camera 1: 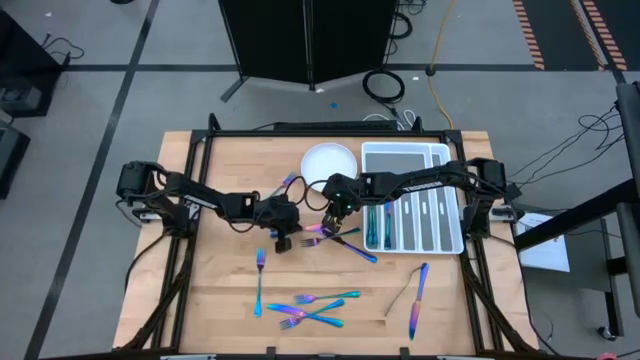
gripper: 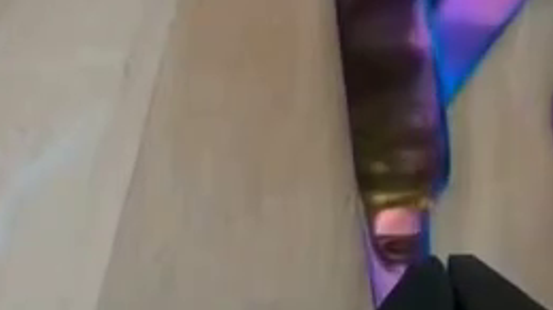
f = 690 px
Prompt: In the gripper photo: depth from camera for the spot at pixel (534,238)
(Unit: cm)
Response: roughly 12.7 cm

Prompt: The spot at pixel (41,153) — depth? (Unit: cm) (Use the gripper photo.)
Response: roughly 13.8 cm

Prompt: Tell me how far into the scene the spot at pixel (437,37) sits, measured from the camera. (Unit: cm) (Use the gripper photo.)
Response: roughly 14.4 cm

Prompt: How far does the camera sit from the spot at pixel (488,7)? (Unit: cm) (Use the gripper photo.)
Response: roughly 14.6 cm

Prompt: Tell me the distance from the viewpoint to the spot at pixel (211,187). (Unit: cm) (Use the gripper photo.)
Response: roughly 13.5 cm

